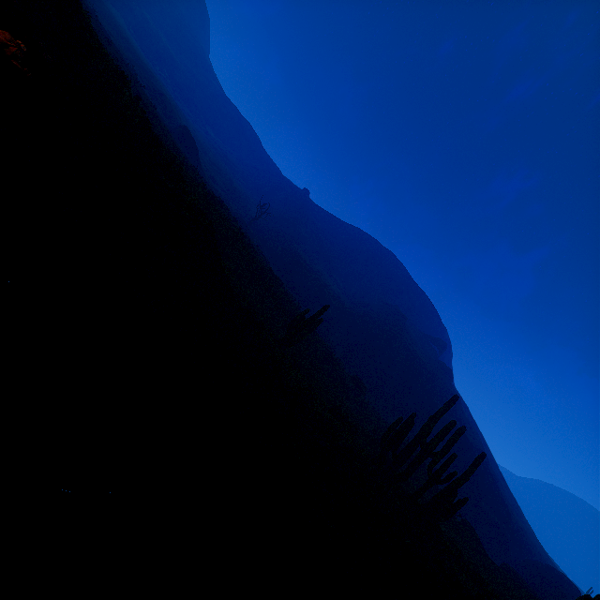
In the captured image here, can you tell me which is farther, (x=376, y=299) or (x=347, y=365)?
(x=376, y=299)

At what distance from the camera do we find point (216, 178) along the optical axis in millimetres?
61156

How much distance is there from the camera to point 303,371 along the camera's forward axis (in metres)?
19.3

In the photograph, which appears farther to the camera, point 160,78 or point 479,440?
point 160,78

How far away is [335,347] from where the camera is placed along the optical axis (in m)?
45.6

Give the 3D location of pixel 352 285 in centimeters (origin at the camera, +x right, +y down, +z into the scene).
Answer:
(1299, -363, 7488)

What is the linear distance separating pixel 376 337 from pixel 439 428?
17.6 m

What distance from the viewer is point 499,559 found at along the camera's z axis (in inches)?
1344

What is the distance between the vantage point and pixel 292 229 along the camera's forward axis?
234 ft

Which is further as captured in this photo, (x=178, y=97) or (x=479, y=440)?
(x=178, y=97)

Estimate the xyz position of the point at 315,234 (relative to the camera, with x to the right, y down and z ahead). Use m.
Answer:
(4.07, -17.14, 78.94)

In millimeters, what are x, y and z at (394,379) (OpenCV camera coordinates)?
(15026, 12634, 47844)

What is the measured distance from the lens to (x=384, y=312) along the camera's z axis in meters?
64.6

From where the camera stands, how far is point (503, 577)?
1817 centimetres

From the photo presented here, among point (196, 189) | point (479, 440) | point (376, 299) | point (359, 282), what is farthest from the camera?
point (359, 282)

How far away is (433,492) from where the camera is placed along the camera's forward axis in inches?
958

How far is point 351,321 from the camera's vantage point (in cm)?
5603

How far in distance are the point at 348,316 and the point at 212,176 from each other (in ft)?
127

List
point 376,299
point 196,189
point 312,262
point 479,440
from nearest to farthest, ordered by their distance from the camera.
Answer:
point 196,189 < point 479,440 < point 312,262 < point 376,299

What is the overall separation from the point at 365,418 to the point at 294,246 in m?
43.3

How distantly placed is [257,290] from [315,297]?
29.8m

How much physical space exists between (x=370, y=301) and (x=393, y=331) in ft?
42.6

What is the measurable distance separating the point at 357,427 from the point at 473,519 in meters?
27.1
